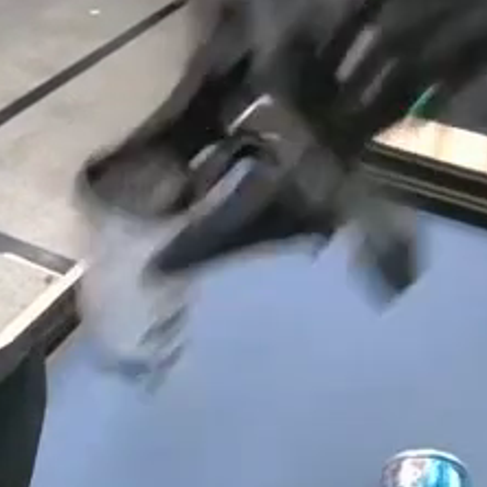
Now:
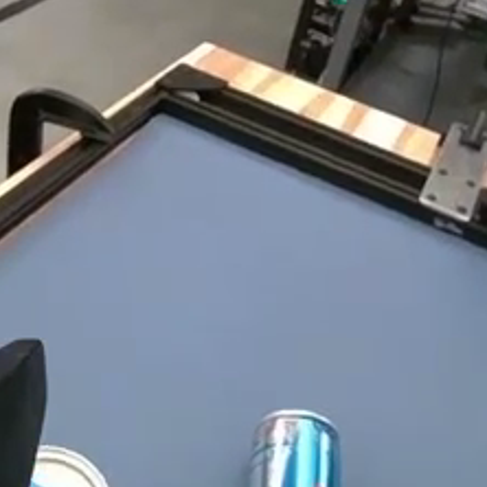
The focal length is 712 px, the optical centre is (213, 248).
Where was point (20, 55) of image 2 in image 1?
[92, 111]
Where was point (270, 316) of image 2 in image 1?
[380, 353]
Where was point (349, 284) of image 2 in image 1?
[457, 312]
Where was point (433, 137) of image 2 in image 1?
out of view
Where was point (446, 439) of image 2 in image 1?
out of view
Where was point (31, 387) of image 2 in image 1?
on the gripper
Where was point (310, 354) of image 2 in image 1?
[425, 389]
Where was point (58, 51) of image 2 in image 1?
[127, 101]
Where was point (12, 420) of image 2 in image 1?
on the gripper
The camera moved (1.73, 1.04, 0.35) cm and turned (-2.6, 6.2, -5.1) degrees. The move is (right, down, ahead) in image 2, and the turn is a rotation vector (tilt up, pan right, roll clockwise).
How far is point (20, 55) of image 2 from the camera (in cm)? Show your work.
Match in image 1: (92, 111)
Lens distortion: small
Without the rotation = (92, 111) rotated by (2.6, -6.2, 5.1) degrees = (24, 59)
Disparity in x = 24 − 20 = 4 px, too small to triangulate
Estimated depth ≈ 242.1 cm
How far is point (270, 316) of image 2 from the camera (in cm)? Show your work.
Match in image 1: (380, 353)
Lens distortion: small
Without the rotation = (380, 353) rotated by (2.6, -6.2, 5.1) degrees = (292, 329)
Disparity in x = 292 − 270 = 22 px
Pixels from centre = 292 − 213 = 79 px
Depth = (focal length × move right − pixels from centre × move ahead) / disparity = (712 × 1.73 − 79 × 0.35) / 22 = (1231.76 − 27.65) / 22 = 1204.11 / 22 = 54.7 cm
